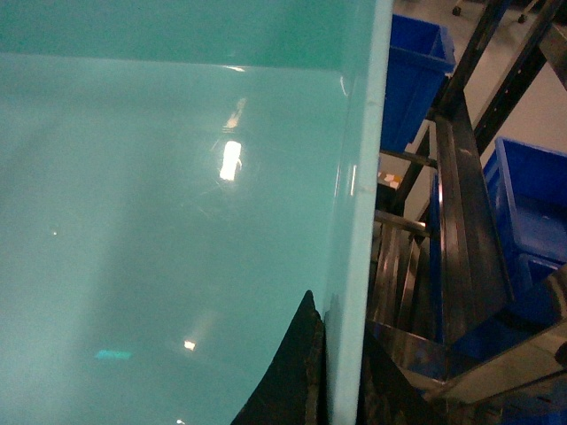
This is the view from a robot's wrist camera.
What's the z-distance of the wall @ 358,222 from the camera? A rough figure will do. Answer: Somewhere near 8 cm.
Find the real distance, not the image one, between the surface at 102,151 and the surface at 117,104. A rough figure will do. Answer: Straight line: 3 cm.
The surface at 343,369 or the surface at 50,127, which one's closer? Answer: the surface at 343,369
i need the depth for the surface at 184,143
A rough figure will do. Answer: 19 cm.
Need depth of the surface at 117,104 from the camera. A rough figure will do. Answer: The camera is 20 cm from the surface at 117,104.
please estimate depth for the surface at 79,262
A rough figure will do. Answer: Around 18 cm.
